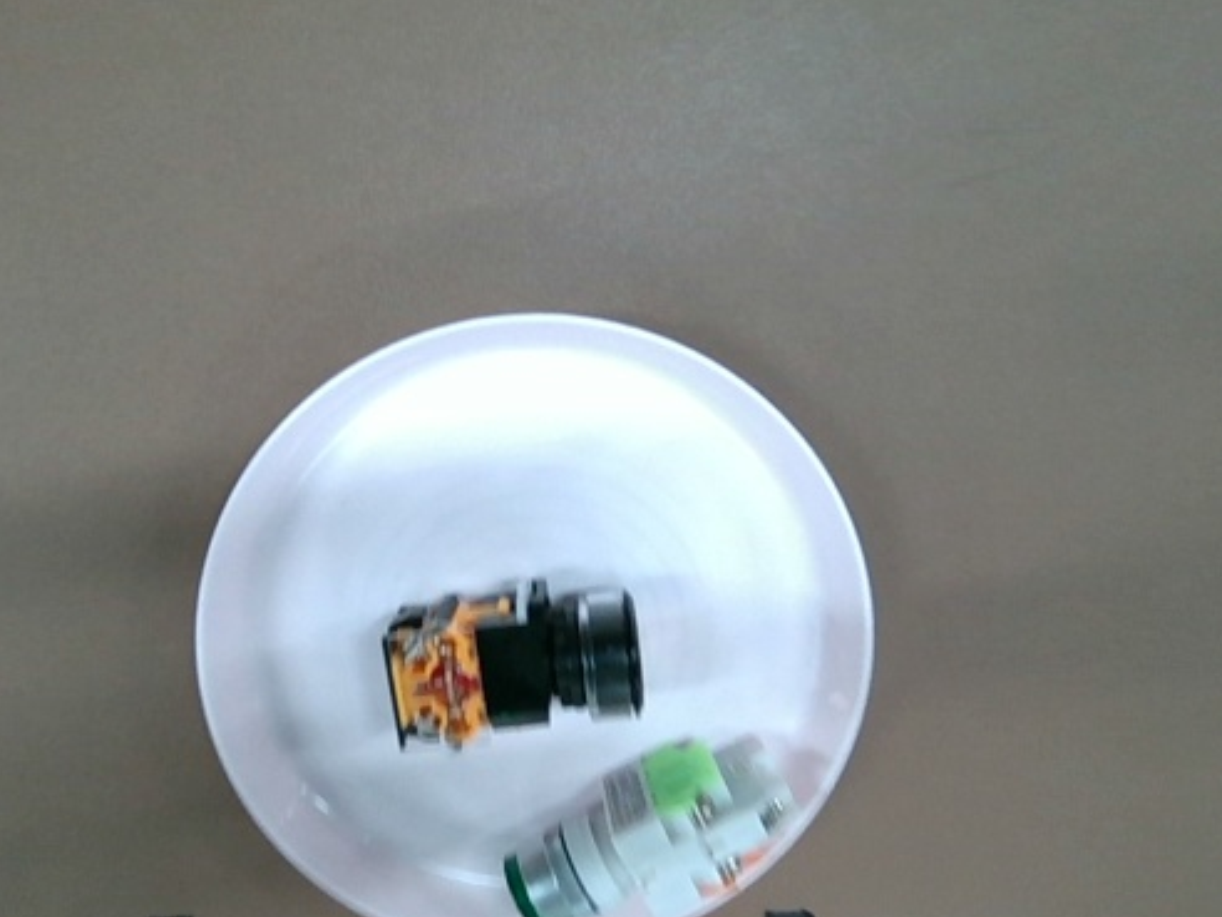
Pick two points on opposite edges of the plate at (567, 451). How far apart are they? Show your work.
Real span ≈ 18.6 cm
Edges: (197, 634), (870, 634)
Span in pixels = 870 − 197 = 673 px
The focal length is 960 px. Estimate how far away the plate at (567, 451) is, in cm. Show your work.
Distance = focal length × real span / span in pixels = 960 × 18.6 / 673 = 26.5 cm
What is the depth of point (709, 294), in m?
0.26
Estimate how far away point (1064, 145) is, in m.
0.25
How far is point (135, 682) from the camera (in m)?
0.28
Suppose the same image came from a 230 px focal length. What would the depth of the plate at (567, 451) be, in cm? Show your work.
Distance = focal length × real span / span in pixels = 230 × 18.6 / 673 = 6.4 cm
